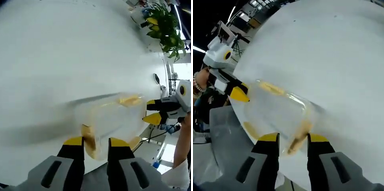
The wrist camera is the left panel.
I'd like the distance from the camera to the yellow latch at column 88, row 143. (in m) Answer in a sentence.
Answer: Measured from the camera, the yellow latch at column 88, row 143 is 0.099 m away.
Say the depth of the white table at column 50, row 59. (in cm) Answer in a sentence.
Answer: The z-distance from the camera to the white table at column 50, row 59 is 13.4 cm.
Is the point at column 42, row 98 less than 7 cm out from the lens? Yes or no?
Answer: No
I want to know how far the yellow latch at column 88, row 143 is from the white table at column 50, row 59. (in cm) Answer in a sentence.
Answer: In the real scene, the yellow latch at column 88, row 143 and the white table at column 50, row 59 are separated by 15.7 cm, point to point.
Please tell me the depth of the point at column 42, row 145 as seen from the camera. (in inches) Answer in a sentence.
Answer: The point at column 42, row 145 has a depth from the camera of 4.8 in.
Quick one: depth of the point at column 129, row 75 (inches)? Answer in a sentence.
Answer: The point at column 129, row 75 sits 10.7 in from the camera.
